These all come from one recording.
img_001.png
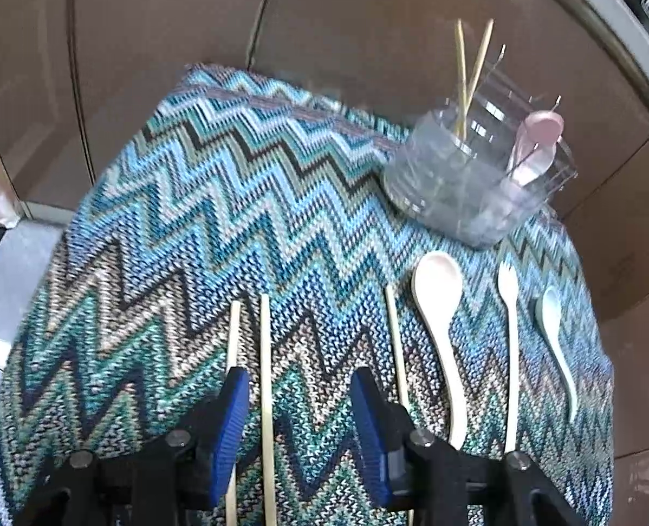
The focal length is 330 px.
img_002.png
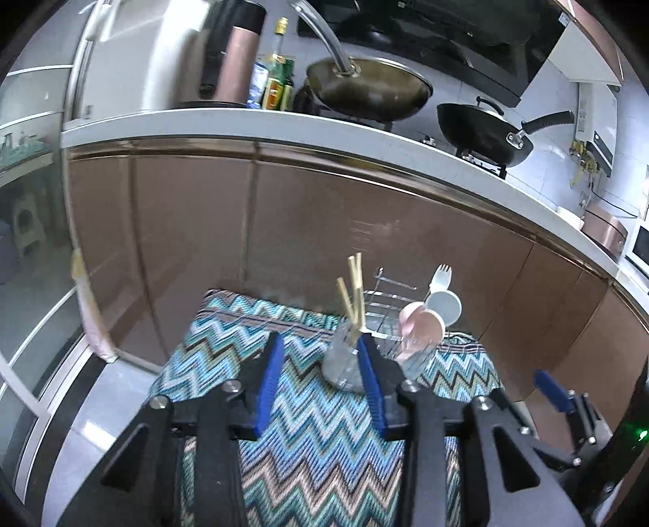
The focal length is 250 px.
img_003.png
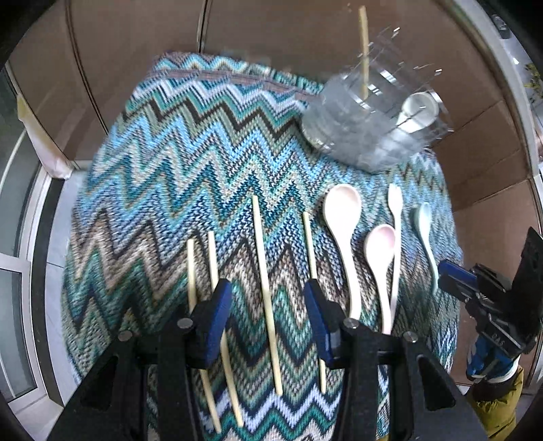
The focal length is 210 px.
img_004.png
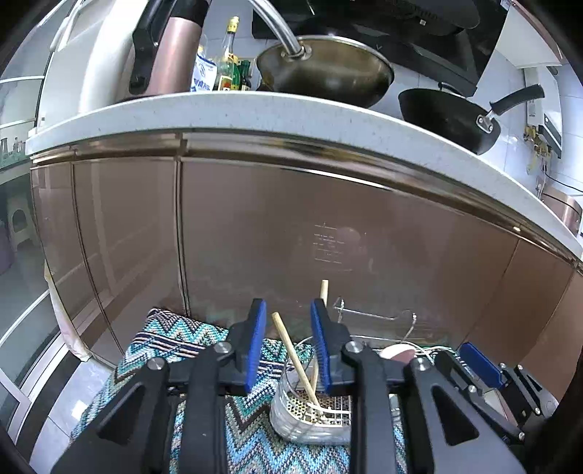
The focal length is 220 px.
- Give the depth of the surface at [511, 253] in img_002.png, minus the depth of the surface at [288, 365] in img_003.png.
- 234 millimetres.
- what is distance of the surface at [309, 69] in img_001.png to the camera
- 347 millimetres.
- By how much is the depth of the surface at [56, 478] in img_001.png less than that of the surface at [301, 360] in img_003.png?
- 122 millimetres.
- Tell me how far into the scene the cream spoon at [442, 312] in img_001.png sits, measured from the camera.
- 239 millimetres.
